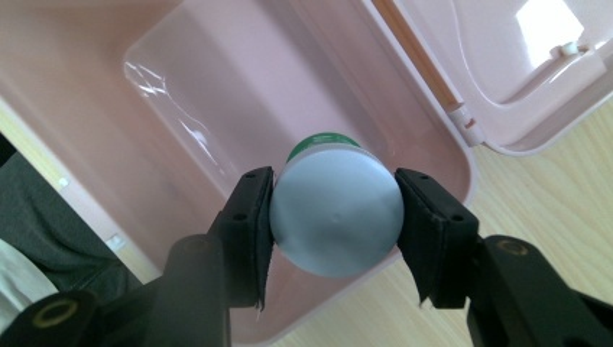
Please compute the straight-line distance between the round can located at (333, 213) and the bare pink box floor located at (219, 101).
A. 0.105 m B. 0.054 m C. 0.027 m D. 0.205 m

D

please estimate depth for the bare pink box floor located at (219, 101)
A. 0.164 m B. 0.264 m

B

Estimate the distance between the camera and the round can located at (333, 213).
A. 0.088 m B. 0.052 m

A

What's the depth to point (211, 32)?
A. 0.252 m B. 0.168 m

A

